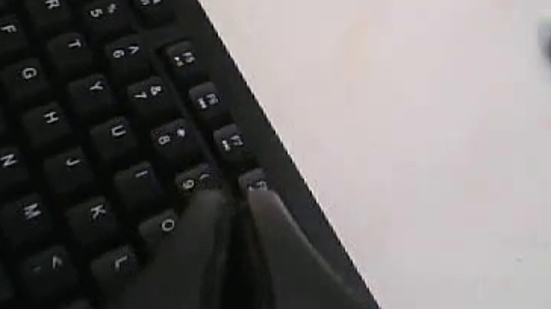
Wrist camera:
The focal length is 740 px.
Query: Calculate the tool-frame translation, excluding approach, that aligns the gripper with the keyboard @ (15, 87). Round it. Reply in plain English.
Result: You'd move 0.07 m left and 0.02 m down.
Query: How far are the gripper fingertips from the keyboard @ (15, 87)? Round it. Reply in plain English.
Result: Around 0.16 m, I'd say.
